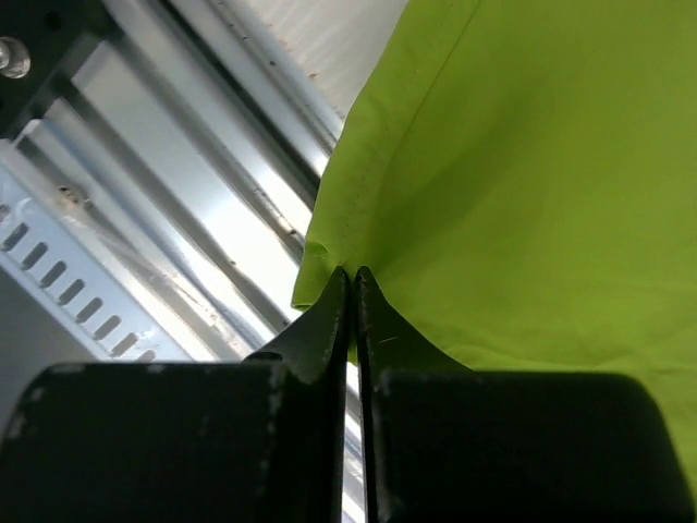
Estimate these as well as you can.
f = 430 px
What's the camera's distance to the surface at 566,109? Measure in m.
Approx. 0.167 metres.
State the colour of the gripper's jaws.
The gripper's jaws are black.
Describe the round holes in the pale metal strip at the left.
The holes in that strip are not round; they are elongated slots.
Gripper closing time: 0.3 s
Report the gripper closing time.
The gripper closing time is 0.3 s.
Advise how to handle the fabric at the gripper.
Keep the jaws closed on the fabric's edge and lift it slowly so it doesn't slip or snag on the metal.
